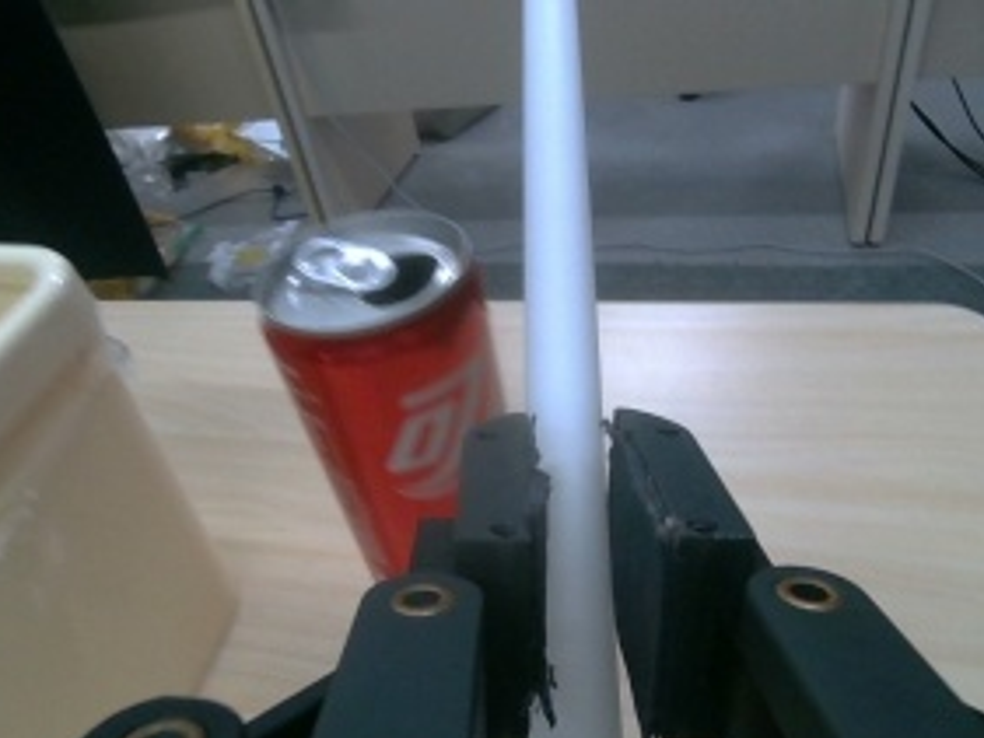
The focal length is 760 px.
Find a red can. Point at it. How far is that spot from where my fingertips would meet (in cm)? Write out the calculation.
Where the fingertips would meet: pixel (559, 478), depth ~ 11.2 cm
Red can: pixel (372, 295), depth ~ 18.1 cm
Forward = object depth - fingertip depth = 18.1 - 11.2 = 6.9 cm
Right of the fingertips ~ -3.9 cm
Down from the fingertips ~ -3.8 cm
Total distance = sqrt(forward**2 + right**2 + down**2) = sqrt(6.9**2 + (-3.9)**2 + (-3.8)**2) = 8.8 cm
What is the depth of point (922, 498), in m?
0.291
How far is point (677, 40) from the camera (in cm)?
139.0
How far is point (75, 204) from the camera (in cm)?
146.6
